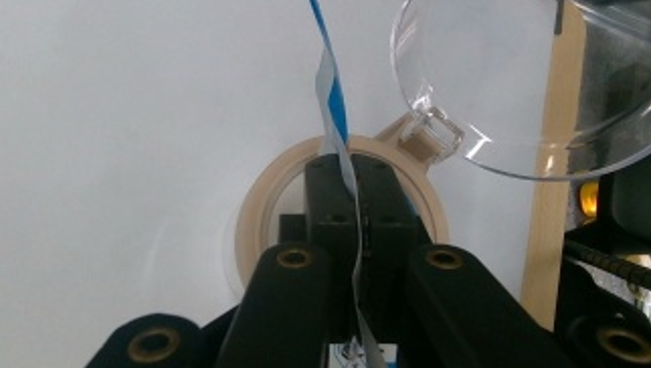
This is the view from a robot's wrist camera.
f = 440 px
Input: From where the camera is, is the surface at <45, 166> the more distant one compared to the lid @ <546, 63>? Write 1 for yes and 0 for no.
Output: 0
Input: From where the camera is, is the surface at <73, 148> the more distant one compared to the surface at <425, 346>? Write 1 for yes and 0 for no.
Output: 1
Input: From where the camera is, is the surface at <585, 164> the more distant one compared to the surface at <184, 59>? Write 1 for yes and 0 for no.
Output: 0
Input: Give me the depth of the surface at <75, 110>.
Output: 22.7 cm.
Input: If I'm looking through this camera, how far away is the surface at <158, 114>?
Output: 23.9 cm.
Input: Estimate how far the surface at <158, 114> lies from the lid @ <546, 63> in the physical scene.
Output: 27.7 cm.
